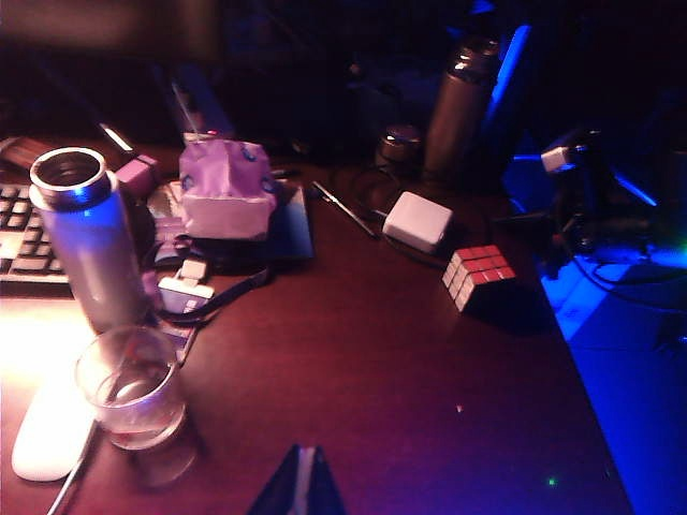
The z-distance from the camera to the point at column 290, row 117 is 0.83m.
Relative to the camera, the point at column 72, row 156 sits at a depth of 0.42m.
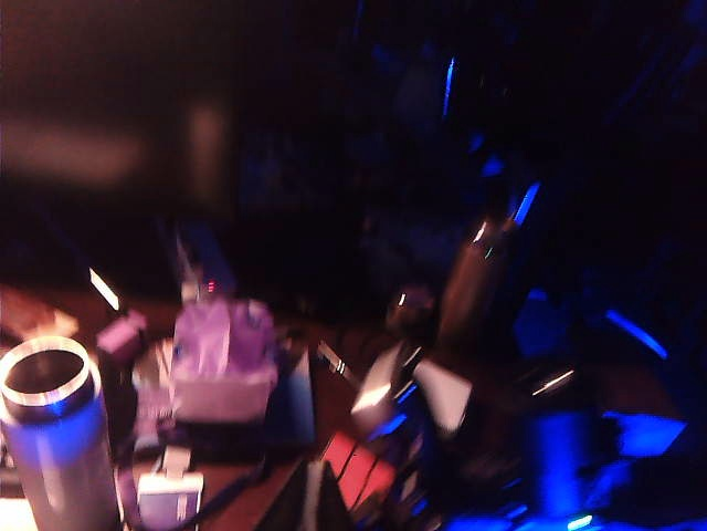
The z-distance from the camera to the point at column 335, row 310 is 0.77m.
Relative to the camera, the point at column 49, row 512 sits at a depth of 0.40m.
